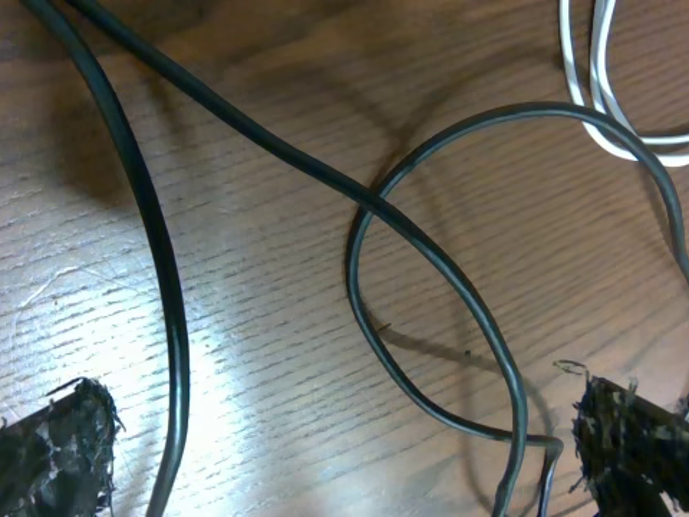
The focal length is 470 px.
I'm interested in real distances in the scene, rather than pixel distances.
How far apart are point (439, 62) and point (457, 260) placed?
0.233 ft

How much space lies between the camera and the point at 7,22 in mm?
110

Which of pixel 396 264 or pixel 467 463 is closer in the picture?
pixel 396 264

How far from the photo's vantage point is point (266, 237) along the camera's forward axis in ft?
0.494

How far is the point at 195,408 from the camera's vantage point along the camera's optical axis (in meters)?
0.164

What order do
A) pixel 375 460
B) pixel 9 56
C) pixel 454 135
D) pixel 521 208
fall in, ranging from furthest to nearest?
pixel 375 460, pixel 521 208, pixel 454 135, pixel 9 56

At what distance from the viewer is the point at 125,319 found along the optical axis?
0.145 m

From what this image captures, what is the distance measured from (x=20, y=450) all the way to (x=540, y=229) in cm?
17.8

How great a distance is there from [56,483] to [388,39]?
0.138 metres

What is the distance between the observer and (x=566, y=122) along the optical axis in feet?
0.568

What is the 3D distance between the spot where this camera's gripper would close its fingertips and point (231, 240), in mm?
74

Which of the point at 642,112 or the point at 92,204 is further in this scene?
the point at 642,112

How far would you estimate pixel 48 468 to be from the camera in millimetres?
73

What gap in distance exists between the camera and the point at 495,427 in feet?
0.717

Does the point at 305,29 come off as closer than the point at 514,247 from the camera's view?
Yes

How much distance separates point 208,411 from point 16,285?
2.93 inches

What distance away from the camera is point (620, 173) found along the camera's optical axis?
190 mm

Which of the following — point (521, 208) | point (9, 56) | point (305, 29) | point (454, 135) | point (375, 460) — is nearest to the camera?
point (9, 56)

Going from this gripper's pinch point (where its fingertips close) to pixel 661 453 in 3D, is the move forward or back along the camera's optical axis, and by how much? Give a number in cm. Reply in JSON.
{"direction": "back", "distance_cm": 2.1}

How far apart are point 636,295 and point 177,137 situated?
0.691 feet

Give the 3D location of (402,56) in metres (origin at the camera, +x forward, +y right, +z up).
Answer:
(0.145, 0.018, 0.063)

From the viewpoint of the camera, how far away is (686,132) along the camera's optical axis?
0.193 m

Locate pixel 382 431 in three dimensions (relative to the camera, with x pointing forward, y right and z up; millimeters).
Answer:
(196, 16, -73)

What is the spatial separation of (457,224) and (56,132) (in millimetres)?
131

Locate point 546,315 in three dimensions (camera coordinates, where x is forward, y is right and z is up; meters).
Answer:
(0.204, 0.088, -0.025)

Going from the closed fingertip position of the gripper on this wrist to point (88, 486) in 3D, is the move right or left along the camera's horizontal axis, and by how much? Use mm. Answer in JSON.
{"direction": "left", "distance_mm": 45}

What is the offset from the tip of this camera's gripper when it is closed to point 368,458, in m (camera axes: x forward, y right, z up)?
(0.104, 0.012, -0.051)
